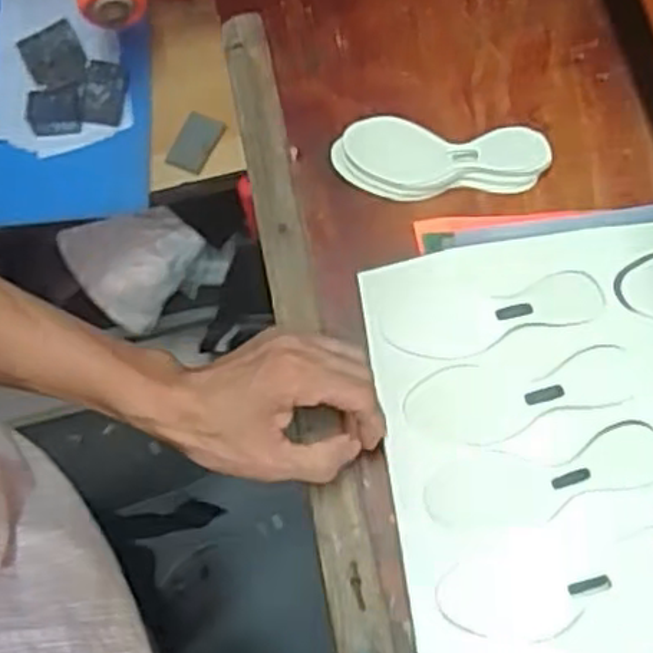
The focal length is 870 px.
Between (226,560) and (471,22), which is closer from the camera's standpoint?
(471,22)

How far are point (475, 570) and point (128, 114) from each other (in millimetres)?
585

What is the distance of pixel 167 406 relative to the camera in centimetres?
50.6

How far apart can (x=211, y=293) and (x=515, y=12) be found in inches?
31.46

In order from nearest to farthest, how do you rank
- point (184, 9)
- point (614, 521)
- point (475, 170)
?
point (614, 521)
point (475, 170)
point (184, 9)

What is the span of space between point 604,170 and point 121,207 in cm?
47.1

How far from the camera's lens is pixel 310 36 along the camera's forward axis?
659 millimetres

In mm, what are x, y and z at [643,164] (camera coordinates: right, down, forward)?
(215, -111, 608)

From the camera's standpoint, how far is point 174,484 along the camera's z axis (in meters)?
1.490

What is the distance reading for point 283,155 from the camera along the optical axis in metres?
0.603

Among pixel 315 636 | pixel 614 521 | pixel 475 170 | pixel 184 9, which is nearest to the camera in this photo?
pixel 614 521

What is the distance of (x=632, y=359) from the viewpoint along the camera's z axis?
52.4cm

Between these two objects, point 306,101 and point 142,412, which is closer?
point 142,412

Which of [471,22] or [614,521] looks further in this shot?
[471,22]

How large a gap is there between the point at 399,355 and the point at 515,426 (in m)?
0.080

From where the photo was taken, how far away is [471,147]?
604mm

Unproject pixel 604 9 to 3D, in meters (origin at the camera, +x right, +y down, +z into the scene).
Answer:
(0.207, -0.238, 0.658)

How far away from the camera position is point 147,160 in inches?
34.36

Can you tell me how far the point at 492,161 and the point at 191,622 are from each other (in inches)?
38.97

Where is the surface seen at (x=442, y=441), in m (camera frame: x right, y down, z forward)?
(0.068, 0.067, 0.529)

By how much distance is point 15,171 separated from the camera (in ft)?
2.848

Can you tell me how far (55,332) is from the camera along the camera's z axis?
0.490 m

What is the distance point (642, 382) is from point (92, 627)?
331 mm
